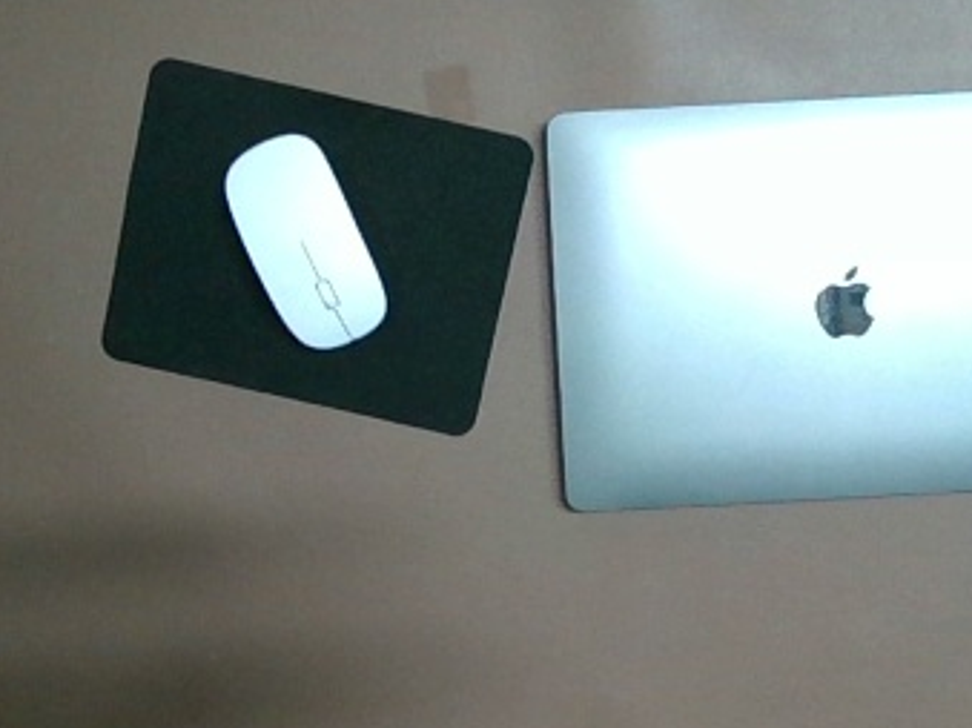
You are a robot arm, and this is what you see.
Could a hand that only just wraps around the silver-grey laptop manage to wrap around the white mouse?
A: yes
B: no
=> A
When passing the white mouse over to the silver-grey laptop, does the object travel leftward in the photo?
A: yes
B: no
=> B
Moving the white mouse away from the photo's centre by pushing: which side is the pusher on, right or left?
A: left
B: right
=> B
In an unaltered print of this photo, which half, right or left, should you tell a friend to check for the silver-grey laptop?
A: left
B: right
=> B
